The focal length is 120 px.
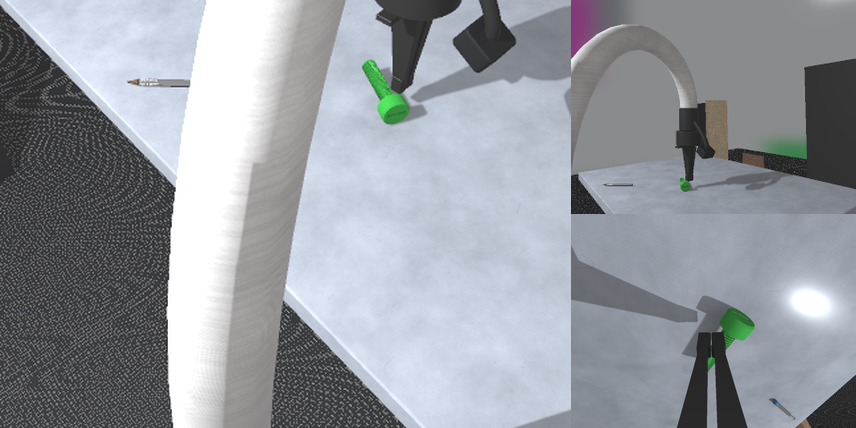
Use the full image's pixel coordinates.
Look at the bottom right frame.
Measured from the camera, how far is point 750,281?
11.1 centimetres

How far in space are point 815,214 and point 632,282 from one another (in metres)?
0.153

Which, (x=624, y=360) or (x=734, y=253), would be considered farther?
(x=624, y=360)

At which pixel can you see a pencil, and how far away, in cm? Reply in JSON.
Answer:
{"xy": [783, 409], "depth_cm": 22.5}

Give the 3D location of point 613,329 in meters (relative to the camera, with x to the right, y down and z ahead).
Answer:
(-0.109, 0.009, 0.132)

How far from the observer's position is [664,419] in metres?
0.246

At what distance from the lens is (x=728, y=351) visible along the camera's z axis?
0.508 feet

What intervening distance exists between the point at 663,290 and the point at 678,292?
0.54 inches

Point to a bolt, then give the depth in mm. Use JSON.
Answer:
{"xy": [733, 329], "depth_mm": 102}

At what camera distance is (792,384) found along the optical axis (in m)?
0.199

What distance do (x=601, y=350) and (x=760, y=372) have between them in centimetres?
21.1

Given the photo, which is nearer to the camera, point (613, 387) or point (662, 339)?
point (662, 339)

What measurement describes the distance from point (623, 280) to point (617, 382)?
159mm

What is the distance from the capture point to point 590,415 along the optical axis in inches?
8.89

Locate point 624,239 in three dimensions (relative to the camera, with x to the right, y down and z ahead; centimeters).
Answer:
(-6.7, -6.1, 9.1)

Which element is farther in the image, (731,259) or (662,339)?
(662,339)

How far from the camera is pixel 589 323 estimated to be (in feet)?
0.415

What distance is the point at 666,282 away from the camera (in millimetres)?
109

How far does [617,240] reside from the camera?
91 millimetres
